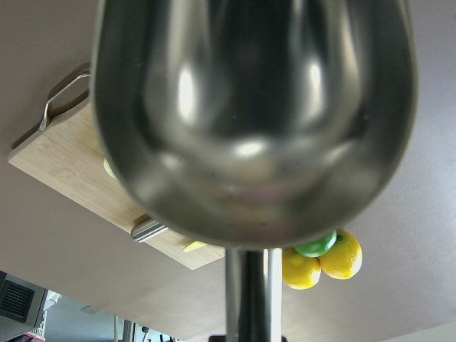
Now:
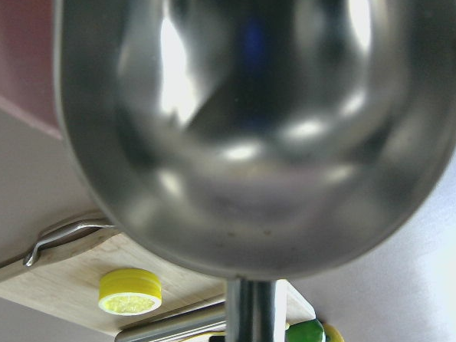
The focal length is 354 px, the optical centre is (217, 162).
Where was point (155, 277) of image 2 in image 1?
hidden
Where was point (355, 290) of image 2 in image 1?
hidden
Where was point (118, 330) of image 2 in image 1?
[133, 224]
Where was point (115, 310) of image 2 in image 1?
hidden
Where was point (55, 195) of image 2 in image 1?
[54, 44]
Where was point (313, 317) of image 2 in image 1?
hidden
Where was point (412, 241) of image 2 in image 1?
hidden
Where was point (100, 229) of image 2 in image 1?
hidden
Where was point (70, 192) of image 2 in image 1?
[66, 40]
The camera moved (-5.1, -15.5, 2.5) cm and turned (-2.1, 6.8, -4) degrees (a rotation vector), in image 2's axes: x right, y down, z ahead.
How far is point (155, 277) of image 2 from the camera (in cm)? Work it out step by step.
In image 1: hidden, so can't triangulate
Depth ≈ 34.8 cm
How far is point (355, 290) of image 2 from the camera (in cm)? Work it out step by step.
In image 1: hidden, so can't triangulate
Depth ≈ 47.1 cm
